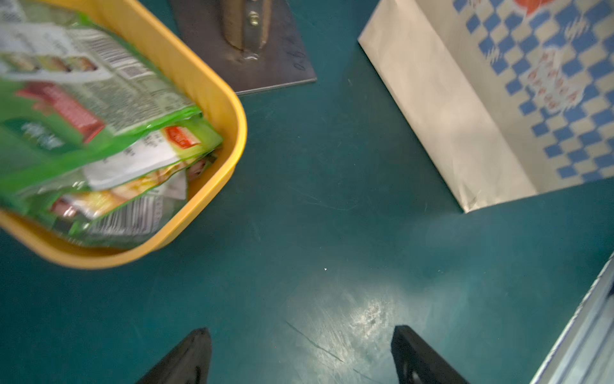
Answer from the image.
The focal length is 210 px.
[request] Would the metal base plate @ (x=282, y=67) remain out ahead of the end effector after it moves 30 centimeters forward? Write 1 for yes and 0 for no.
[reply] 0
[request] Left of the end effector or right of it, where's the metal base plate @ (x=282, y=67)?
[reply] Hmm, left.
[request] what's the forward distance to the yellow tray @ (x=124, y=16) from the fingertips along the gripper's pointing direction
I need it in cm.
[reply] That'd be 16.3 centimeters.
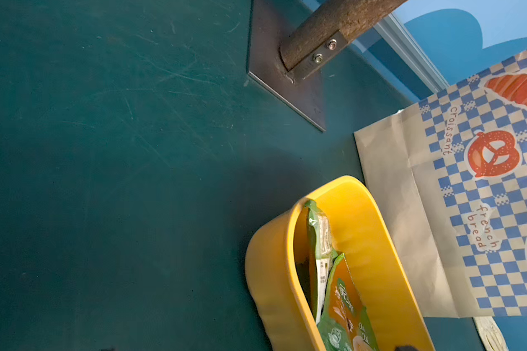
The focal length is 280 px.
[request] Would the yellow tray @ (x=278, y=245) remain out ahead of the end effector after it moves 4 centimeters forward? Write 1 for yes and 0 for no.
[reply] 1
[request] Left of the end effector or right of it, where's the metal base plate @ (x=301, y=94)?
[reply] Hmm, right.
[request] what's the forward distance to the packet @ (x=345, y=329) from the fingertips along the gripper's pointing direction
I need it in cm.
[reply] That'd be 8.6 centimeters.
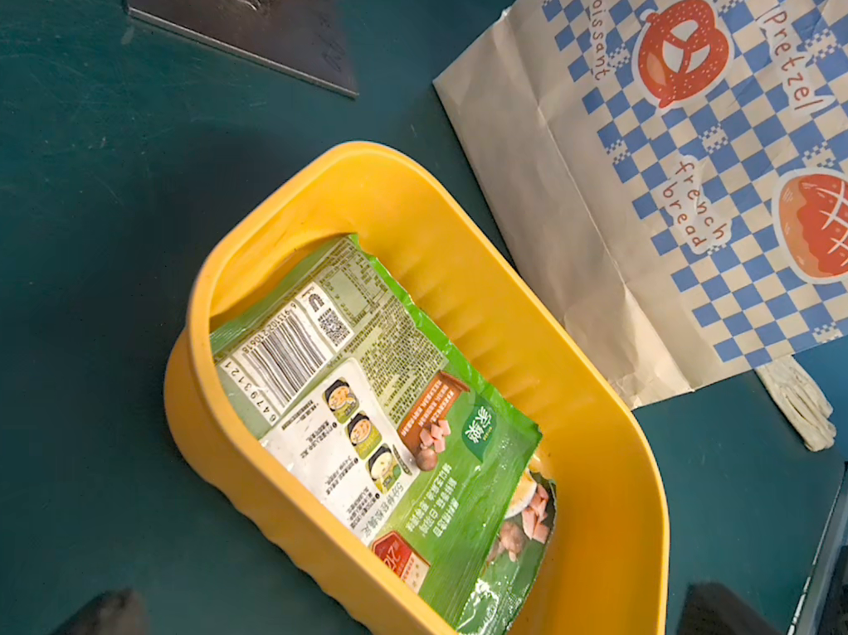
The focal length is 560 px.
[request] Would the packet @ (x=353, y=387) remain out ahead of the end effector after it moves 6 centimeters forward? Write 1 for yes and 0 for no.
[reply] 1
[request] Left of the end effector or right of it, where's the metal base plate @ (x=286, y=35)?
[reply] Hmm, left.
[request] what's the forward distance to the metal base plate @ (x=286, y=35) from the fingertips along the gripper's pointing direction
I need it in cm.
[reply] That'd be 28.5 centimeters.
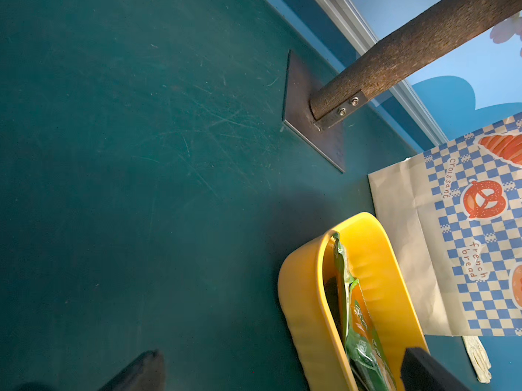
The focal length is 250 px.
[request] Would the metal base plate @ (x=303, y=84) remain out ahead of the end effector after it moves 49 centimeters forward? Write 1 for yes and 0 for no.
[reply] 0
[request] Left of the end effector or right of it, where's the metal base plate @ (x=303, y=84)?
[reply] Hmm, right.
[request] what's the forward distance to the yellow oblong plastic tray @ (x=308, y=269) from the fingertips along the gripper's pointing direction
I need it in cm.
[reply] That'd be 9.6 centimeters.
